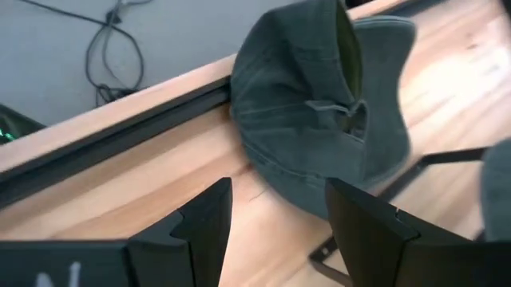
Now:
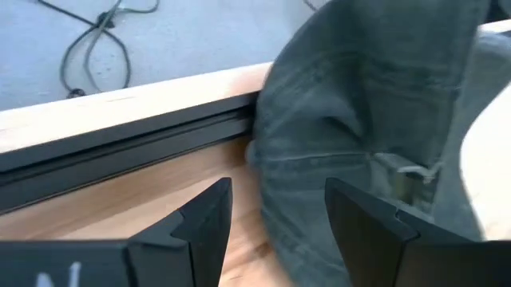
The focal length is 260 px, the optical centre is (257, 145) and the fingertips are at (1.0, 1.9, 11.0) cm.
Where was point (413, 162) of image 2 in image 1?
[336, 106]
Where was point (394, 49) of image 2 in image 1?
[299, 40]
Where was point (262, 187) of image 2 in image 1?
[241, 131]
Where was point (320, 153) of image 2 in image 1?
[276, 106]
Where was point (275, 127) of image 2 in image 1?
[241, 95]
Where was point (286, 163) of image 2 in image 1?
[252, 114]
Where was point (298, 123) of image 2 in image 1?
[254, 90]
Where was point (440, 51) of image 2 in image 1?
[319, 39]
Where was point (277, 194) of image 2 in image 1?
[250, 133]
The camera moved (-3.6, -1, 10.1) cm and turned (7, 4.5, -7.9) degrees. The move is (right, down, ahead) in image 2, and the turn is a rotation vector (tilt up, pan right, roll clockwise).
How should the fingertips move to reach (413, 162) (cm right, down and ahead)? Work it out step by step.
Match in image 1: (336, 106)
Lens distortion: small
With the camera's turn undone = (336, 106) rotated by (-7, -4.5, 7.9) degrees = (316, 148)
Parallax in x = 316 - 413 = -97 px
Pixels from centre = 316 - 257 = 59 px
Depth = (focal length · move right - pixels from centre · move ahead) / parallax = (260 · (-3.6) - 59 · 10.1) / (-97) = (-936 - 595.9) / (-97) = -1531.9 / (-97) = 15.8 cm
Right of the camera = (x - centre x) · depth / focal length = (413 - 257) · 15.8 / 260 = 9.5 cm
Down from the camera = (y - centre y) · depth / focal length = (162 - 145) · 15.8 / 260 = 1.0 cm
Offset = (right, down, depth) - fingertips = (9.5, 1.0, 15.8) - (1.0, 1.9, 11.0) = (8.5, -0.9, 4.8) cm
Between the fingers? no
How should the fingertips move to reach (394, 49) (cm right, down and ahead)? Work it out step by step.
Match in image 1: (299, 40)
Lens distortion: small
With the camera's turn undone = (299, 40) rotated by (-7, -4.5, 7.9) degrees = (288, 81)
Parallax in x = 288 - 394 = -106 px
Pixels from centre = 288 - 257 = 31 px
Depth = (focal length · move right - pixels from centre · move ahead) / parallax = (260 · (-3.6) - 31 · 10.1) / (-106) = (-936 - 313.1) / (-106) = -1249.1 / (-106) = 11.8 cm
Right of the camera ≈ 6.3 cm
Down from the camera ≈ -4.5 cm
Offset = (right, down, depth) - fingertips = (6.3, -4.5, 11.8) - (1.0, 1.9, 11.0) = (5.3, -6.4, 0.8) cm
Between the fingers? no
